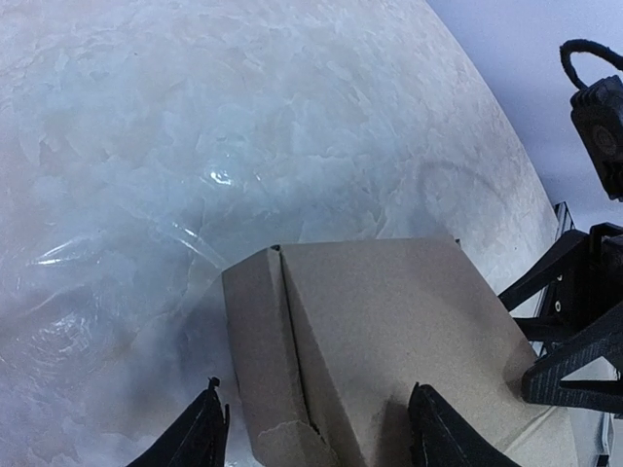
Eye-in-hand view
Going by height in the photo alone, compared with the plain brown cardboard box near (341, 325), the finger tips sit lower.
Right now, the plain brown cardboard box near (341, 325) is 3 cm from the gripper tips.
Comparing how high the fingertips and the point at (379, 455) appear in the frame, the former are higher.
